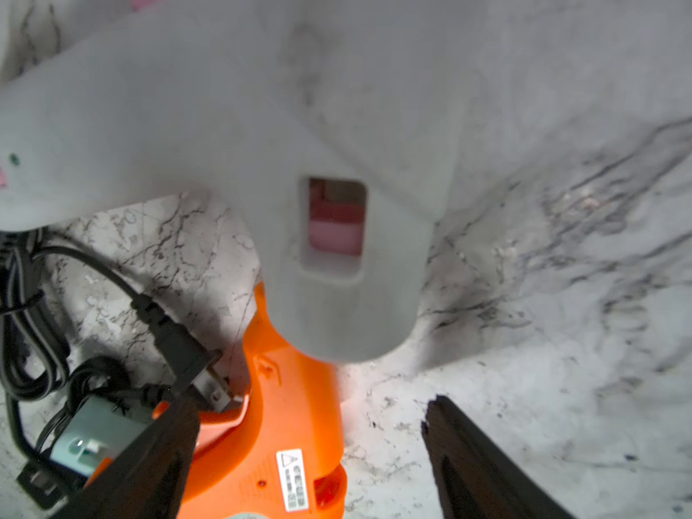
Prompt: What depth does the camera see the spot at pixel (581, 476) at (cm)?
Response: Approximately 12 cm

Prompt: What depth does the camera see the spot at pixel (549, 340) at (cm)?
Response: Approximately 10 cm

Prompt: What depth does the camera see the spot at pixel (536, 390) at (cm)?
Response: Approximately 11 cm

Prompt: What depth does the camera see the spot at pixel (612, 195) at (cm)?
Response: Approximately 8 cm

